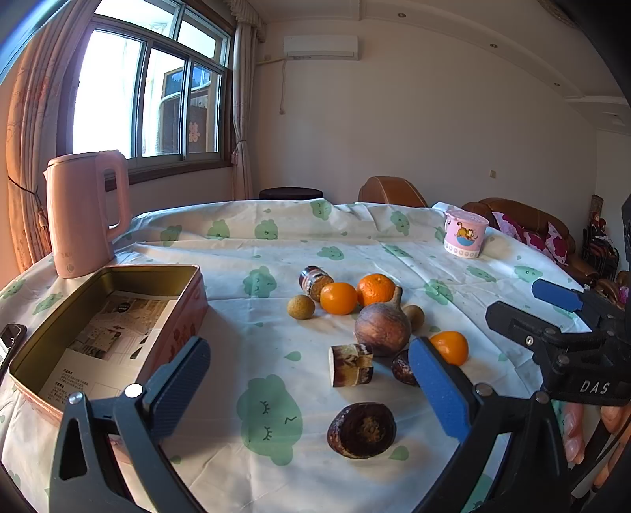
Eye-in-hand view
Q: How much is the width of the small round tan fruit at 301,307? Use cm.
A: around 2.8 cm
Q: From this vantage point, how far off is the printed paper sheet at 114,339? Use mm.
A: around 179 mm
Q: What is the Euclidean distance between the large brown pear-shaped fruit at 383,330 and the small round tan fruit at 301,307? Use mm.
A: around 88 mm
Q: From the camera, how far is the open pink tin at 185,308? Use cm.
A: around 18.9 cm
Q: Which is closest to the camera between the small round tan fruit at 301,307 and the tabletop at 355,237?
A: the small round tan fruit
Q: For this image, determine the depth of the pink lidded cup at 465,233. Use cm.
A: around 40.8 cm
